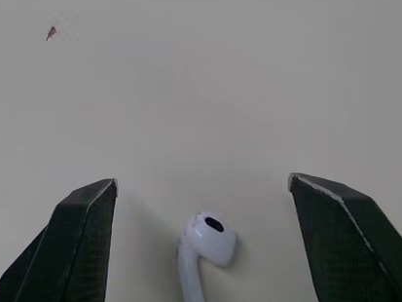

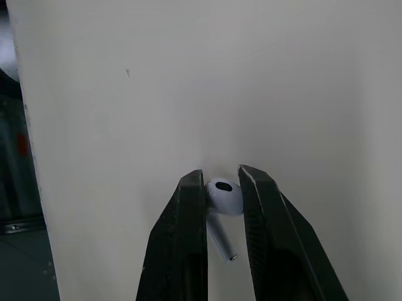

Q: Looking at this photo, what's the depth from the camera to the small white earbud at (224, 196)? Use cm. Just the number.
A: 8.7
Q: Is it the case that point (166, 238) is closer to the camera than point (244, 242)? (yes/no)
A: Yes.
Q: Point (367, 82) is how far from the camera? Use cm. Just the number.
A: 10.0
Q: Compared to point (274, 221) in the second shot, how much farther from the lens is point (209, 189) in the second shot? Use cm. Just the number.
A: 2.4
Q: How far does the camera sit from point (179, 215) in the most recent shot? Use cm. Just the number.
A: 6.9
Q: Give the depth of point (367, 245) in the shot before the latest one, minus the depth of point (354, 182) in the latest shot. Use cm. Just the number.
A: -3.5
